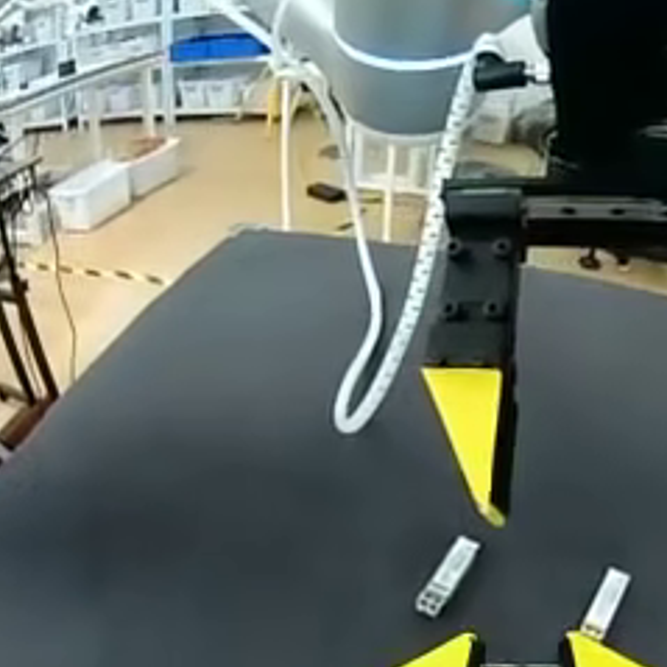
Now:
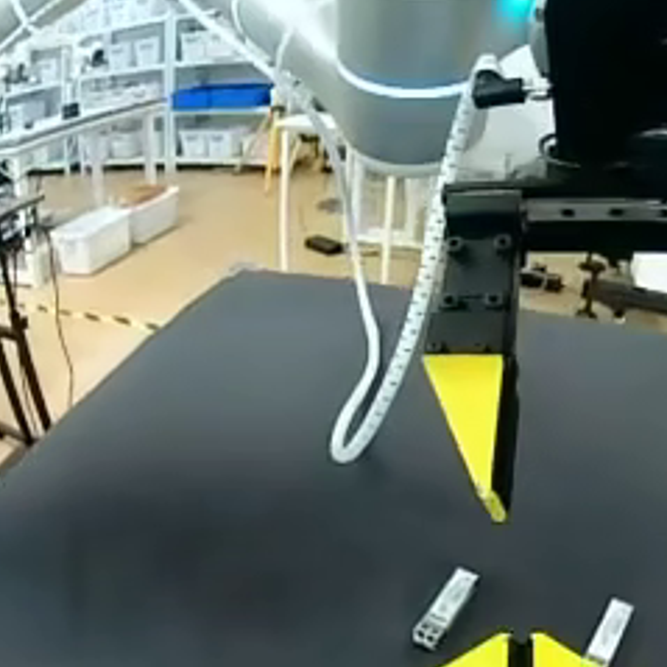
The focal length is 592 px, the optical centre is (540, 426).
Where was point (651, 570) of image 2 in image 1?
[650, 541]
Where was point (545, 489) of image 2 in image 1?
[546, 466]
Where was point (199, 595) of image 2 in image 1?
[205, 570]
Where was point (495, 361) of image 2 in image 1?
[493, 375]
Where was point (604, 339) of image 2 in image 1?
[606, 301]
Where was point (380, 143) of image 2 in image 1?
[380, 115]
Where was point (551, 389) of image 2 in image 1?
[551, 364]
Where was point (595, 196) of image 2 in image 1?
[597, 195]
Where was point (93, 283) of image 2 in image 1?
[93, 238]
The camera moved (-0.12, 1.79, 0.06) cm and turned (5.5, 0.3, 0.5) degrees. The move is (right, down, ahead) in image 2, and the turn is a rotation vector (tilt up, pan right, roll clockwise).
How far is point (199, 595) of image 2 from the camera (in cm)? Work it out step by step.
Match in image 1: (205, 570)
Lens distortion: too large to triangulate
Depth by eye ≈ 29.3 cm
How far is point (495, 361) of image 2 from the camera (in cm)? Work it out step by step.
Match in image 1: (493, 375)
Lens distortion: small
Corrected for the turn = (493, 375) rotated by (-5.5, -0.3, -0.5) degrees = (490, 432)
Parallax in y = 432 − 361 = 71 px
Pixels from centre = 432 − 426 = 6 px
Depth = (focal length × move down − pixels from centre × move ahead) ÷ parallax = (592 × 1.79 − 6 × 0.06) ÷ 71 = (1059.68 − 0.36) ÷ 71 = 1059.32 ÷ 71 = 14.9 cm
